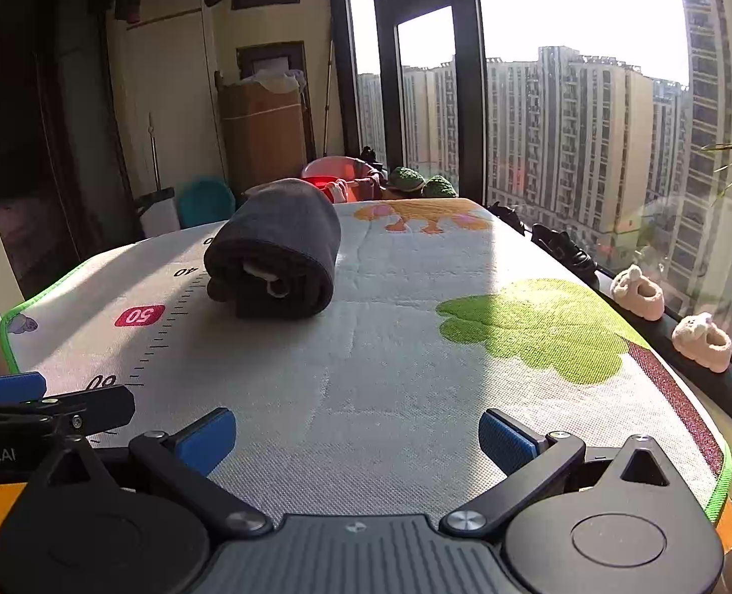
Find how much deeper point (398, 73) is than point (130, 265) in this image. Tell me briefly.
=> Around 119 cm deeper.
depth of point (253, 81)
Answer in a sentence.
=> I'd estimate 177 cm.
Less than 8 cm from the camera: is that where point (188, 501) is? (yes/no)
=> Yes.
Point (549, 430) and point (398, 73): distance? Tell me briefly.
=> About 190 cm.
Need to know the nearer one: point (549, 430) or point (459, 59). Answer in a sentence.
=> Point (549, 430) is closer.
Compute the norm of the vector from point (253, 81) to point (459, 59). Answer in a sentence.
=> It's about 120 cm.
